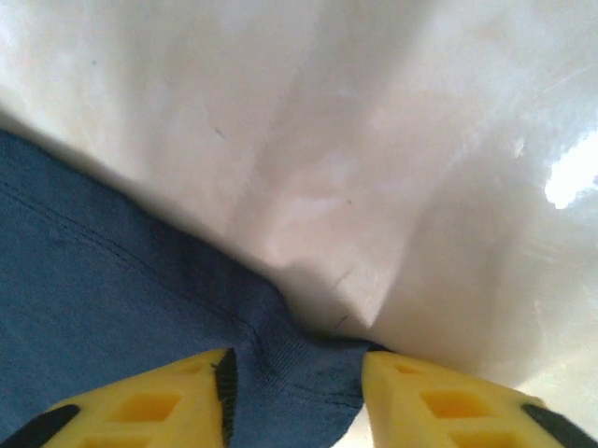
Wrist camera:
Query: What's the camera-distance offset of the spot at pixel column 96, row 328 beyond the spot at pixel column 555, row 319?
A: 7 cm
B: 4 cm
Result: B: 4 cm
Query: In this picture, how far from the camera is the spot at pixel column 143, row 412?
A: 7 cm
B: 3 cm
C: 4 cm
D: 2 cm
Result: A: 7 cm
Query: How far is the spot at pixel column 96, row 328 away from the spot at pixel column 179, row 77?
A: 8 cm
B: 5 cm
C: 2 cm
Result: A: 8 cm
